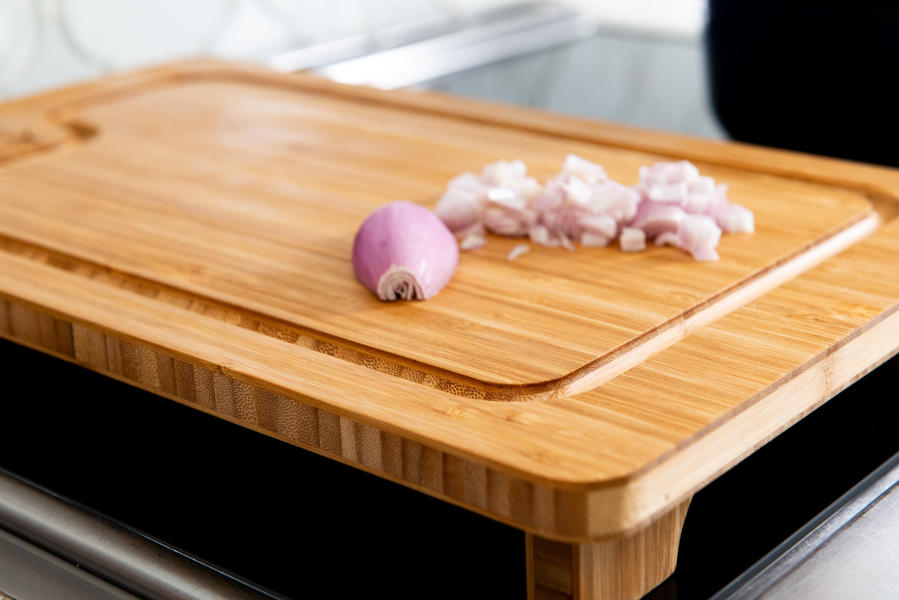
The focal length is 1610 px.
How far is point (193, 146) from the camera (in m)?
0.783
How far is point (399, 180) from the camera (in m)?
0.729
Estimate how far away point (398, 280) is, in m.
0.600
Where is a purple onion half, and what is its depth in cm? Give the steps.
Pixel: (404, 252)
Edge pixels: (353, 244), (458, 261)
Span in the image = √((458 − 353)² + (261 − 244)²) = 106 px
Physical span ≈ 4.0 cm
Depth = focal length × physical span / span in the image = 1610 × 4.0 / 106 = 60.8 cm
